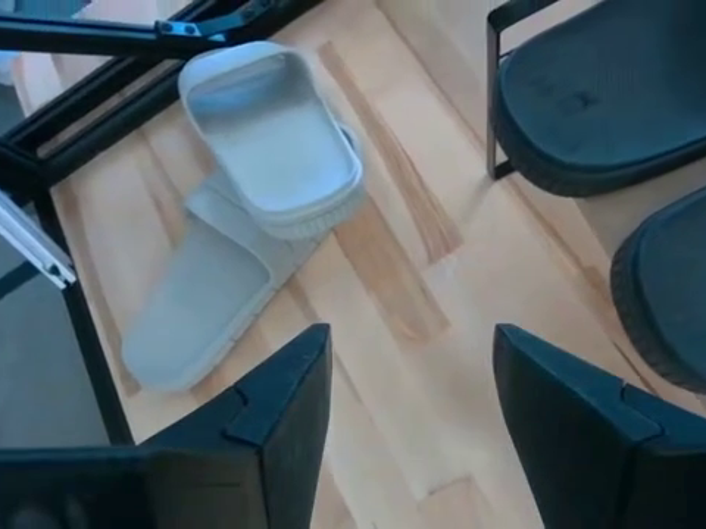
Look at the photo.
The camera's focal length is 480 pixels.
As far as I can tell, the point at (266, 52) is 14.5 inches from the camera.
Between the point at (581, 432) and the point at (266, 52), the distance is 14.4 inches.
For the point at (328, 269) versus the point at (581, 432), the deeper object is the point at (328, 269).
The point at (78, 182) appears at a camera distance of 19.5 inches.
The point at (497, 262) appears at a camera distance of 14.2 inches.
